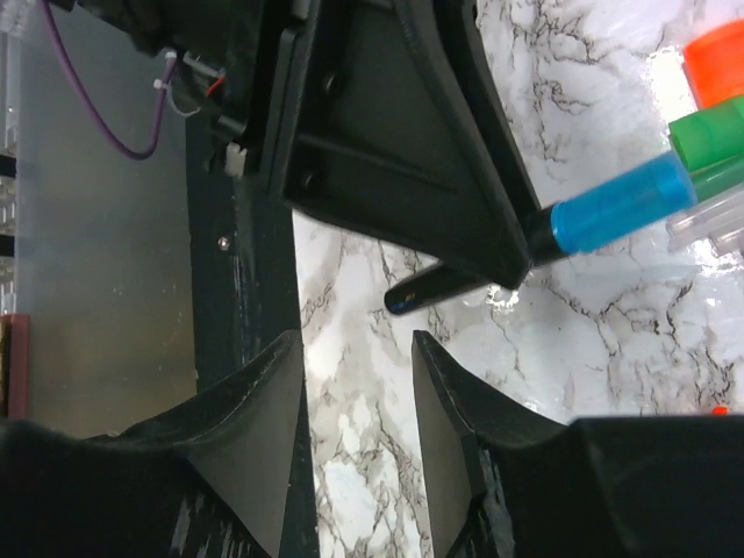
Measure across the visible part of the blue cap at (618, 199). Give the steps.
Actual size ≈ 1.5 cm
Edges: (610, 181), (633, 231)
Size in the image = sqrt((633 - 610)^2 + (231 - 181)^2) = 55 px
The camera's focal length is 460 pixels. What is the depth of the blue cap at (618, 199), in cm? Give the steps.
Depth = focal length * actual size / size in the image = 460 * 1.5 / 55 = 12.5 cm
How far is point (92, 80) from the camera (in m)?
0.55
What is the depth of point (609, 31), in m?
0.24
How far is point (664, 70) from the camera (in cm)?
22.7
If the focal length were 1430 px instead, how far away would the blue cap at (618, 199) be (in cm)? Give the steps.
Depth = focal length * actual size / size in the image = 1430 * 1.5 / 55 = 39.0 cm
